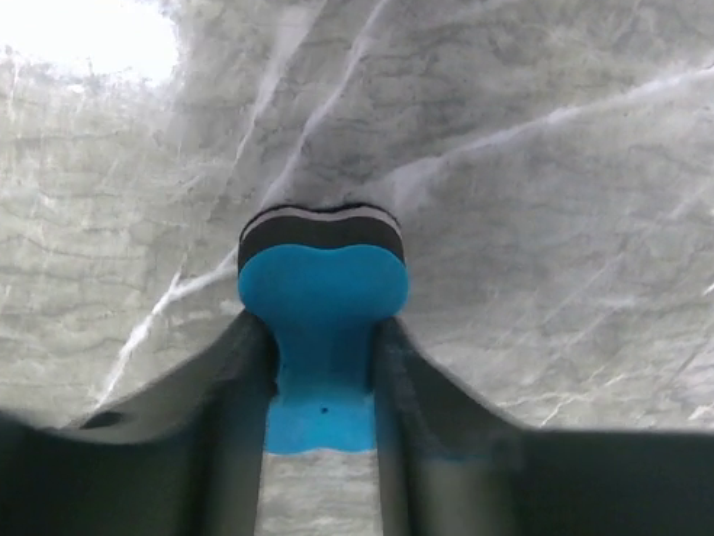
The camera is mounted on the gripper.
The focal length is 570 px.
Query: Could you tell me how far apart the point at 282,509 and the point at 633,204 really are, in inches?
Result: 6.2 inches.
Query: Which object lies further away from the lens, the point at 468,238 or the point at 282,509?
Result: The point at 282,509.
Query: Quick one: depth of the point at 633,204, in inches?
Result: 5.7 inches.
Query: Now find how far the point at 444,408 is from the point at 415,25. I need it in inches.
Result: 2.9 inches.
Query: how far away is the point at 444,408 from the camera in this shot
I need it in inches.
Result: 3.3 inches.
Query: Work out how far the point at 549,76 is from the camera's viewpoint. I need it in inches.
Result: 4.8 inches.
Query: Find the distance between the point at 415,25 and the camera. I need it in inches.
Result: 4.4 inches.
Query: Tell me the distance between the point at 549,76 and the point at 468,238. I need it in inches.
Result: 1.7 inches.
